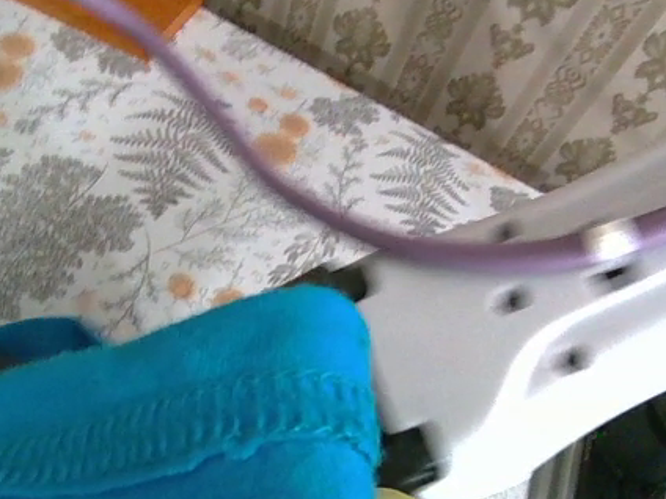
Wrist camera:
Compared with the surface at 614,391, is the surface at 330,181 closer to the camera? Reply YES or NO.
NO
Please compare the surface at 47,77 and the surface at 555,254 and say which is nearer to the camera.
the surface at 555,254
From the camera, how far is the surface at 292,116?
The surface at 292,116 sits about 603 mm away.
